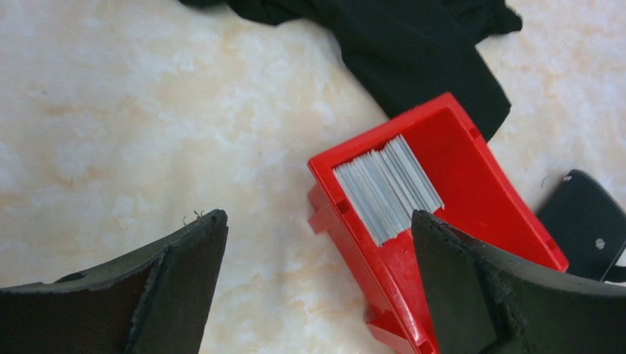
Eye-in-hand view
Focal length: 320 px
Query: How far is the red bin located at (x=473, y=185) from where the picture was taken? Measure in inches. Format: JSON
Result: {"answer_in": 9.1}
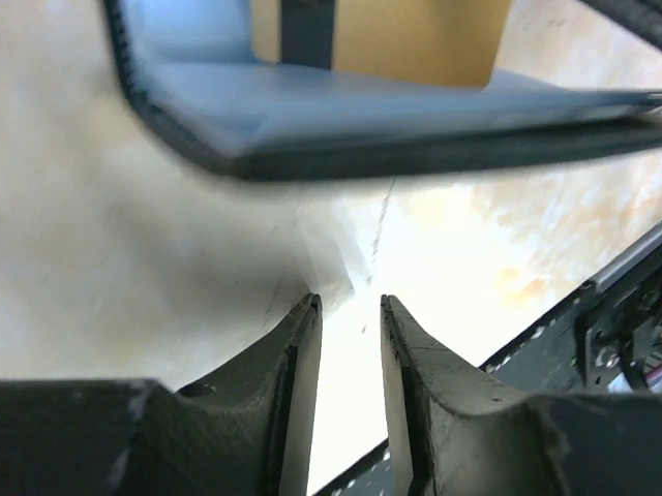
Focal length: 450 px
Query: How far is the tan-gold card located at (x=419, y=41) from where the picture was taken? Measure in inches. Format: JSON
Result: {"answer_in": 3.5}
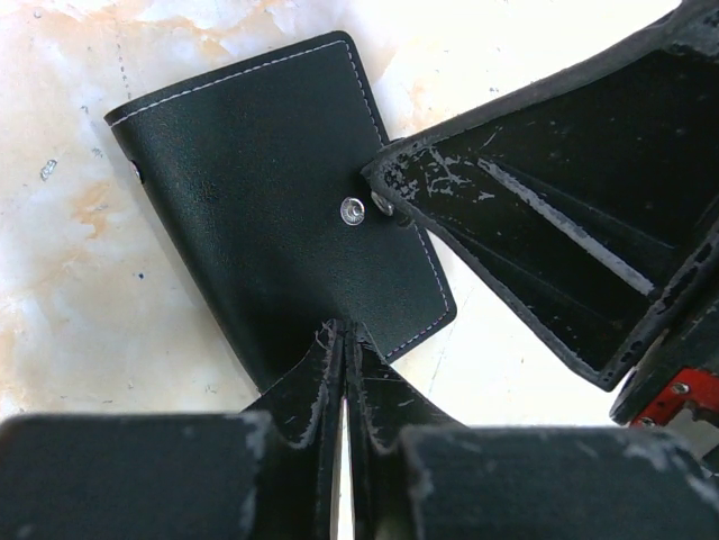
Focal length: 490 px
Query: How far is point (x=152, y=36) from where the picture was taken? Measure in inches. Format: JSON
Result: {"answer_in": 5.4}
